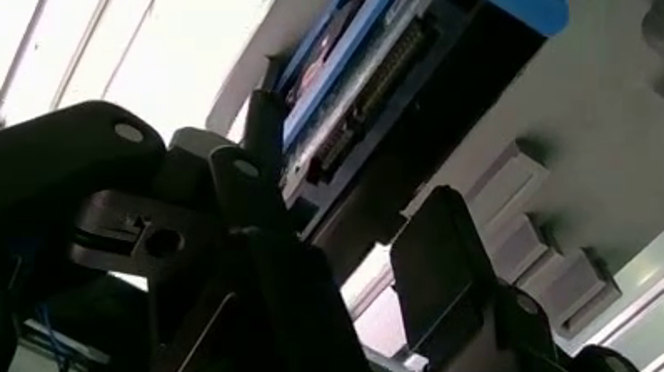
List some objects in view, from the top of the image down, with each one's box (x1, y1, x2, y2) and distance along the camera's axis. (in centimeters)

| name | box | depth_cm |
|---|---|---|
| grey plastic block | [465, 142, 549, 247] | 29.3 |
| grey plastic block | [489, 215, 551, 284] | 29.9 |
| grey plastic block | [519, 250, 621, 337] | 31.0 |

